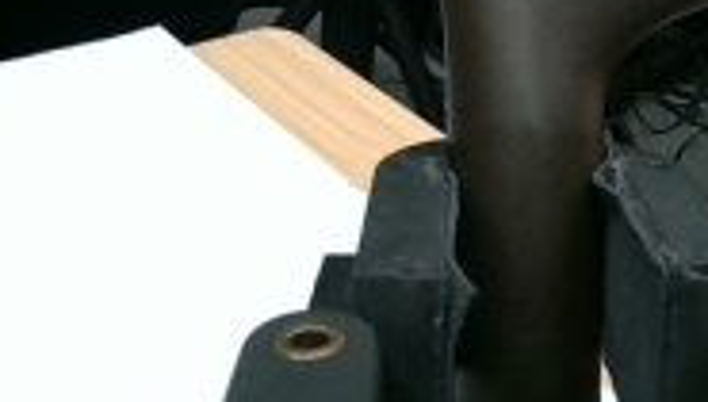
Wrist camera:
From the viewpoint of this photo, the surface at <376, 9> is 1.59 metres away.
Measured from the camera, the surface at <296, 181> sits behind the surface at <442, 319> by 0.36 metres.
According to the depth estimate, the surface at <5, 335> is 0.34 metres from the camera.
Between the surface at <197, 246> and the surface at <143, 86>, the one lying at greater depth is the surface at <143, 86>.
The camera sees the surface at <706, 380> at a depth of 0.07 metres.
